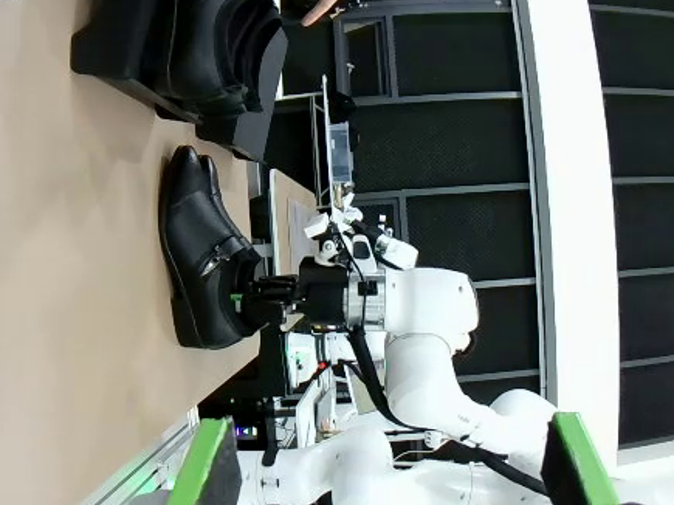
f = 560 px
### Quick check: how far is pixel (532,228) from pixel (609,347)? [feet] A rough figure will do.
About 4 feet, straight-line.

### distance camera pixel (567,93)
[feet] A rough figure will do.
I'd say 14 feet.

### Depth reading at pixel (532,228)? [feet] A rough figure will do.
Close to 16 feet.

### Taking depth into account, what's the distance between pixel (329,104) and pixel (594,50)? [feet] A rough figure will do.
Estimated: 8 feet.

### i need the depth for pixel (637,344)
[feet] A rough figure will do.
It's roughly 14 feet from the lens.

### Depth of pixel (615,265) from the viewer? [feet] A rough figure will do.
I'd estimate 14 feet.

### Looking at this photo, what's the depth of pixel (609,347)? [feet] A rough figure will do.
About 14 feet from the camera.

